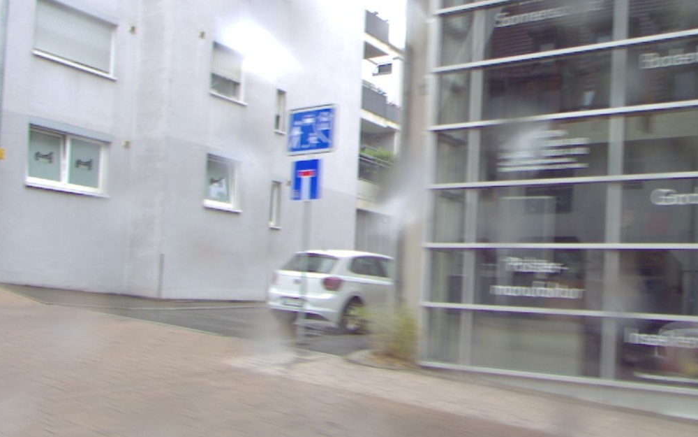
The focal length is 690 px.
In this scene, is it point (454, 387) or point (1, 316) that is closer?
point (454, 387)

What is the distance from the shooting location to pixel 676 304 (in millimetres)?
9825

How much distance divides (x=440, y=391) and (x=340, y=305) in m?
4.86

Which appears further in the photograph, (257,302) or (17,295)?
(257,302)

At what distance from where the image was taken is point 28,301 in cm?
1380

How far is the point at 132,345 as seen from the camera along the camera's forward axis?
9.32 m

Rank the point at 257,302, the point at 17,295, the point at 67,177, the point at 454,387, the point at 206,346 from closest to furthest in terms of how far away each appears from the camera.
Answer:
1. the point at 454,387
2. the point at 206,346
3. the point at 17,295
4. the point at 67,177
5. the point at 257,302

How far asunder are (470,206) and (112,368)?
485cm

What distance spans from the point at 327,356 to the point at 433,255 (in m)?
2.21

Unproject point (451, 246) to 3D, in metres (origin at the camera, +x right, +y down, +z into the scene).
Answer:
(1.42, 0.37, 9.33)

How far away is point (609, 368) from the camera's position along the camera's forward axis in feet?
23.0

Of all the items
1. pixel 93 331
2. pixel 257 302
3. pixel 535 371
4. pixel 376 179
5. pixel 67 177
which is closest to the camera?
pixel 535 371

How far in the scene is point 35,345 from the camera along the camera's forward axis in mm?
8760

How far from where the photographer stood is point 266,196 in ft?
64.0

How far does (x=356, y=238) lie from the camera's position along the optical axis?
24.8 m

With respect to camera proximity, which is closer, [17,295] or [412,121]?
[412,121]

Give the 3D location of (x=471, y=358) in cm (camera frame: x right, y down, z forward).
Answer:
(148, 162, 812)

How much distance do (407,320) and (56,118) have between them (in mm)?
10995

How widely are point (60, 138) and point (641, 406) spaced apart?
14351 mm

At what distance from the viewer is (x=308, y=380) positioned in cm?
753

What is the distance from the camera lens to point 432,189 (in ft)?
28.5

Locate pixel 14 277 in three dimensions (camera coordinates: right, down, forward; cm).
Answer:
(-697, 126, 1566)

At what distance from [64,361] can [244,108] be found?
11980 millimetres
